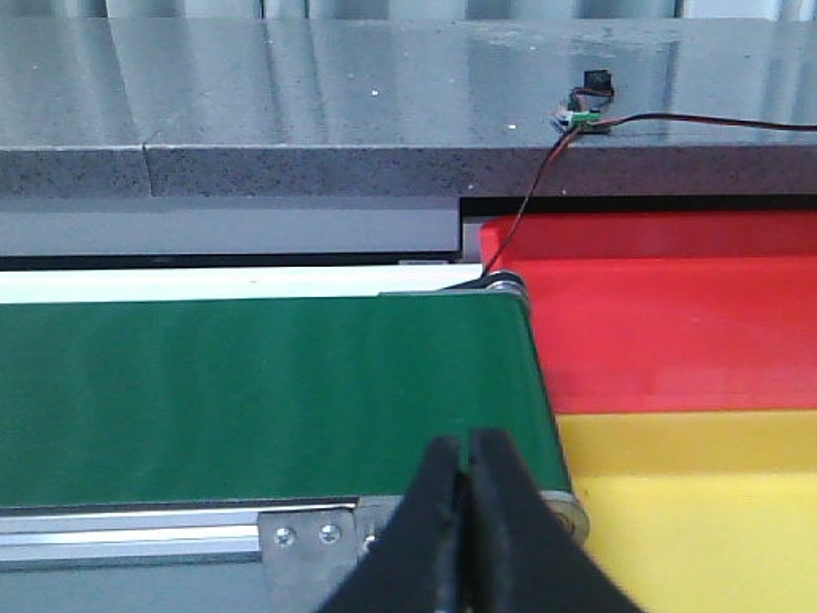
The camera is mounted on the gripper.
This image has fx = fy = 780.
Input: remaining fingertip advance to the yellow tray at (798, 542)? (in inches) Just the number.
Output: 7.3
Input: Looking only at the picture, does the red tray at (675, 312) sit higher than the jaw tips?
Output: yes
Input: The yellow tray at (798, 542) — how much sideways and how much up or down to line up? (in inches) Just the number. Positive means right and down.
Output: [5.6, 6.1]
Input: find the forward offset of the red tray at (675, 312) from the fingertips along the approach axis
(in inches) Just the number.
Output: 15.6
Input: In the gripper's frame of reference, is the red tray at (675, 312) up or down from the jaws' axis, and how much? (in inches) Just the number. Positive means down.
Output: 5.3
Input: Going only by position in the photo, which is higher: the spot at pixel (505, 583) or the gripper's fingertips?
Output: the gripper's fingertips
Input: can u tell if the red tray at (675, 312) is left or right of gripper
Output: right
